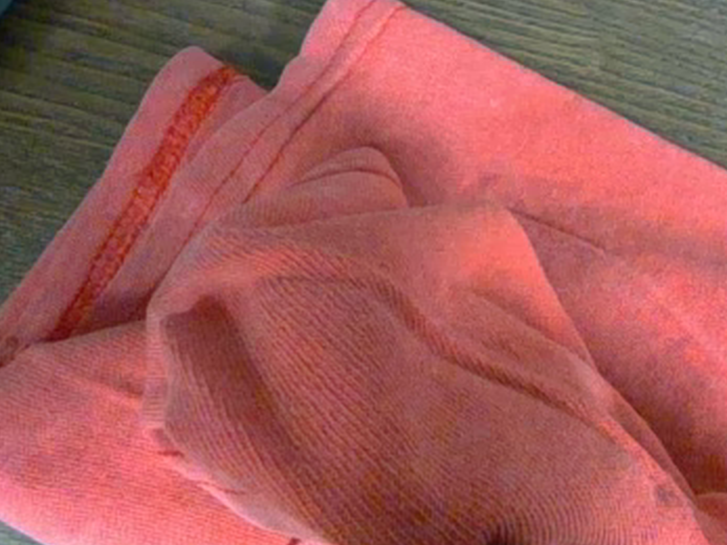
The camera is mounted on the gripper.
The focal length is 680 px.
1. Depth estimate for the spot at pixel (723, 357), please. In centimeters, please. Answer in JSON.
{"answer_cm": 15.4}
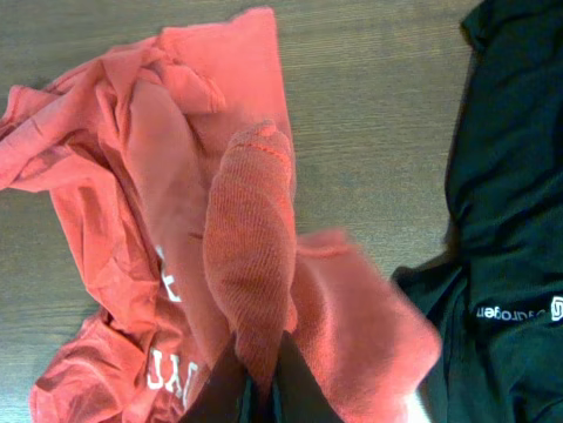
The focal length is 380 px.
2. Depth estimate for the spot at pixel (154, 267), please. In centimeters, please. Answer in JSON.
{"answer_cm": 37.5}
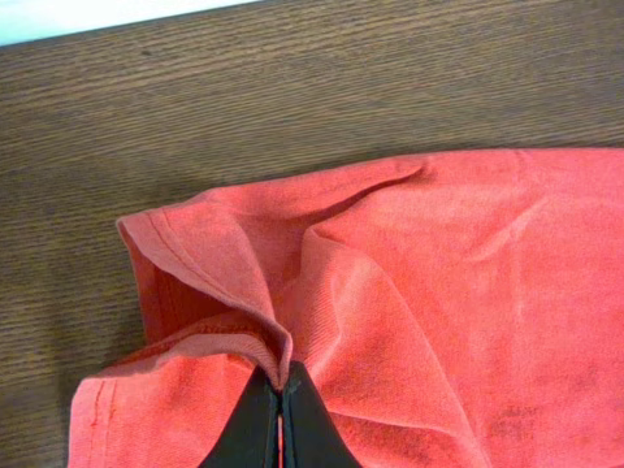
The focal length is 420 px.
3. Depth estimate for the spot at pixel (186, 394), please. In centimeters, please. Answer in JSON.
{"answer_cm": 16.6}
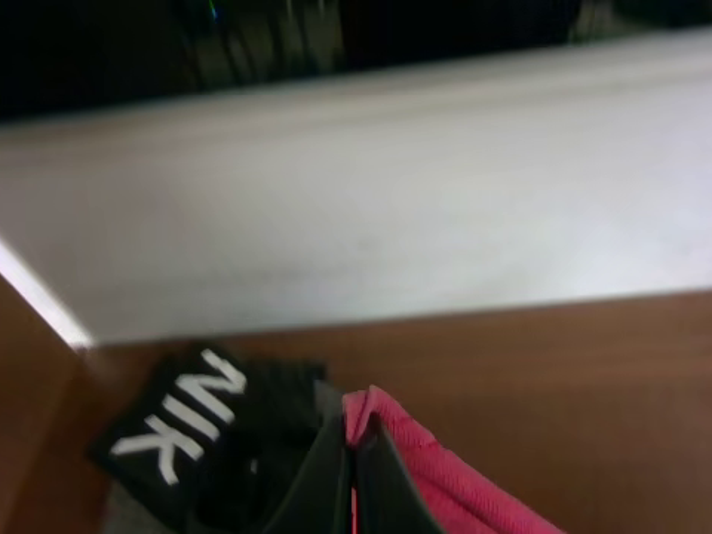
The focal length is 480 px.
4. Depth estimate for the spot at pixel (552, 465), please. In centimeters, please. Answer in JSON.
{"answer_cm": 60.0}
